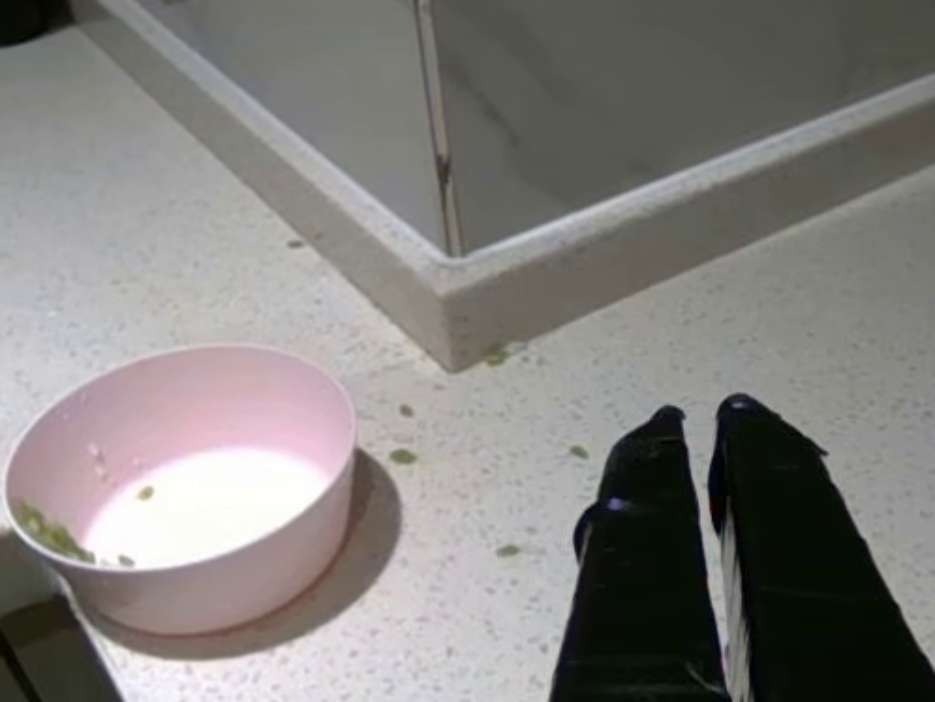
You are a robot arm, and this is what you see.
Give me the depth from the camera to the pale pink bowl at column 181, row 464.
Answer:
About 479 millimeters
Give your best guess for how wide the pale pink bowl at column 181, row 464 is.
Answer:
About 122 millimeters
